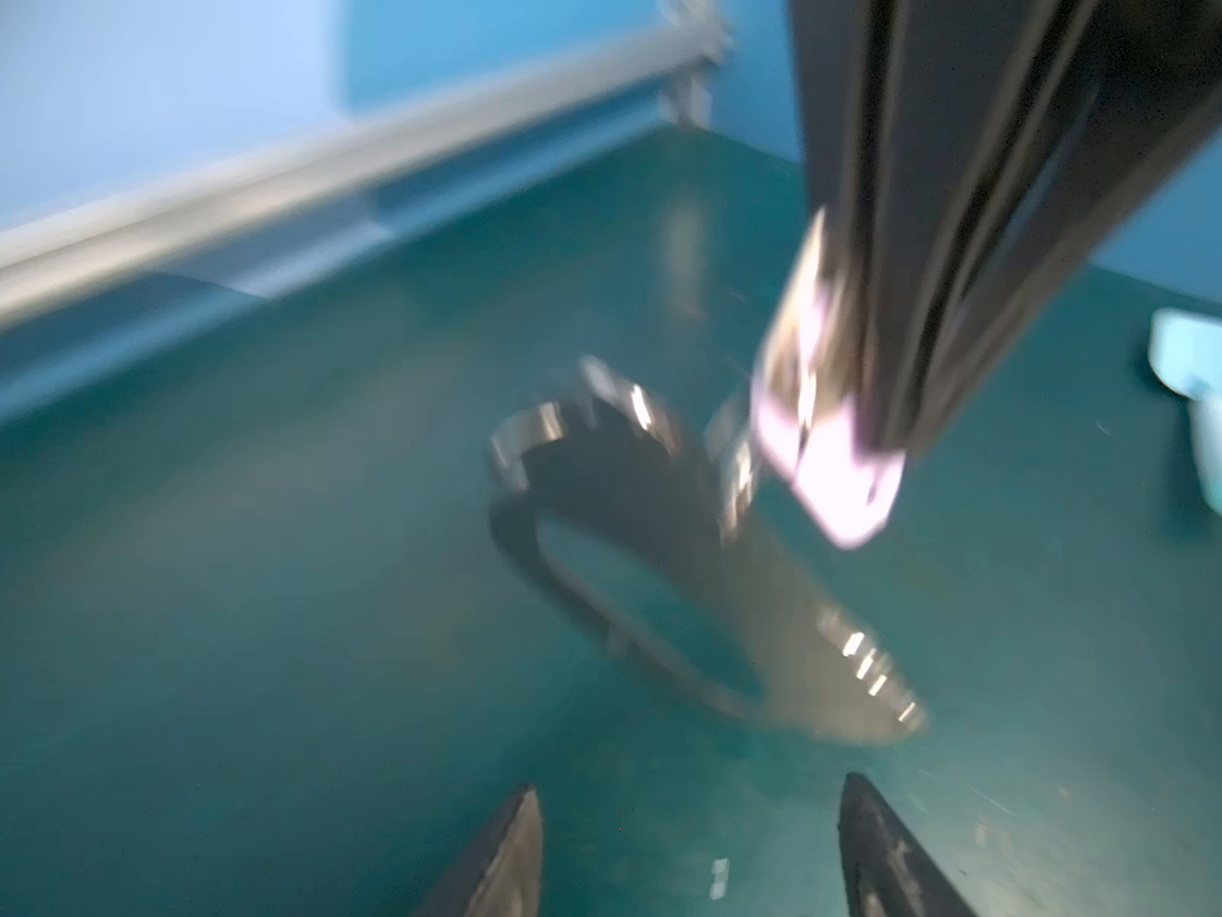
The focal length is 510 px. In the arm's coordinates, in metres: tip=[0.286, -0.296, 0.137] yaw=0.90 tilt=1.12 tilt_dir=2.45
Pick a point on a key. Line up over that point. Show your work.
Key: pixel (828, 453)
Spot straight below the gripper: (665, 876)
Error right in the image: about 0.025 m
Error up in the image: about 0.046 m
Image right, in the arm's axes = (cos(yaw), sin(yaw)) = (cos(0.90), sin(0.90)) = (0.622, 0.783)
Image up, in the arm's axes = (-sin(yaw), cos(yaw)) = (-0.783, 0.622)
Move = error right * image right + error up * image up = 0.025 * (0.622, 0.783) + 0.046 * (-0.783, 0.622) = (-0.020, 0.048) m
New position = tip + move = (0.286, -0.296) + (-0.020, 0.048) = (0.266, -0.248) m
Distance to move = sqrt((-0.020)^2 + 0.048^2) = 0.052 m
Lined up already (within 0.02 m)? 0.052 >= 0.02, so no
